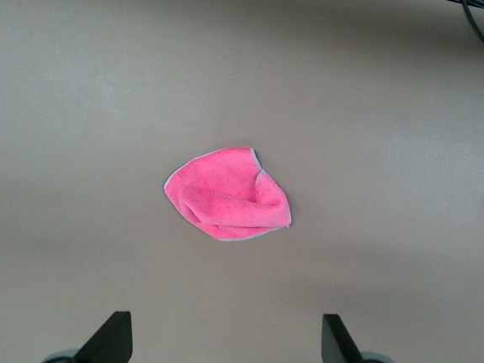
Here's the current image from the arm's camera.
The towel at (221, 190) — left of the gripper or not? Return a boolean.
true
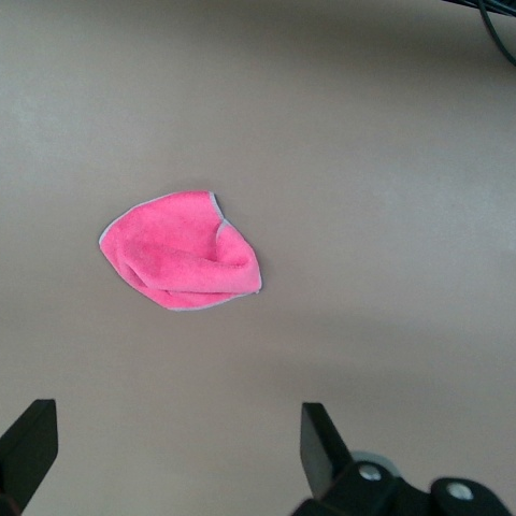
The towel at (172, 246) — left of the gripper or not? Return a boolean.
true
